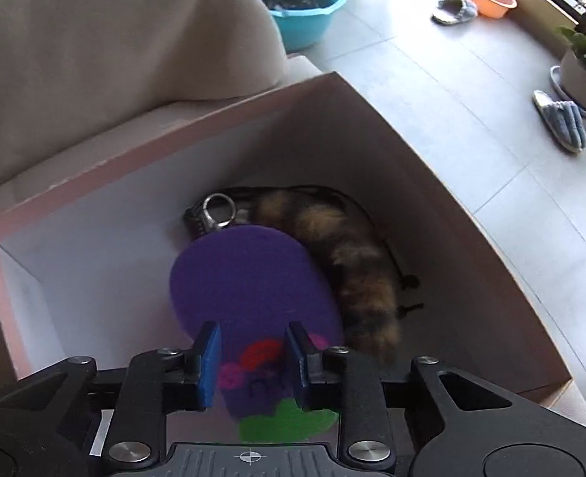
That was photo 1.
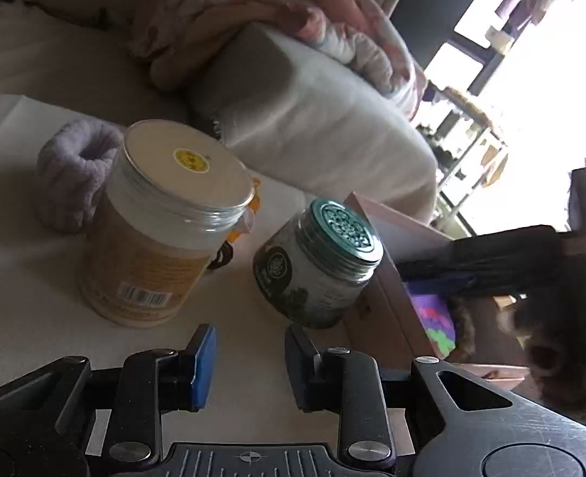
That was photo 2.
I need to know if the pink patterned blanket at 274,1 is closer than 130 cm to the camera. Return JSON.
{"result": true}
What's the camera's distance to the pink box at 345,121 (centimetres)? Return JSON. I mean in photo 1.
{"result_cm": 21.5}
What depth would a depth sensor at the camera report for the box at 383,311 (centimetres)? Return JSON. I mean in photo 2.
{"result_cm": 31.2}
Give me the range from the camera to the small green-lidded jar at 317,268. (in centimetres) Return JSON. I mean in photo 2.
{"result_cm": 26.8}
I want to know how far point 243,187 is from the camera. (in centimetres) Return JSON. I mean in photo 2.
{"result_cm": 20.7}
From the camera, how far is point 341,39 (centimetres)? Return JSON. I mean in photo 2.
{"result_cm": 53.9}
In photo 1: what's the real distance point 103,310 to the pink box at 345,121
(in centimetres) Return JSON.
{"result_cm": 16.6}
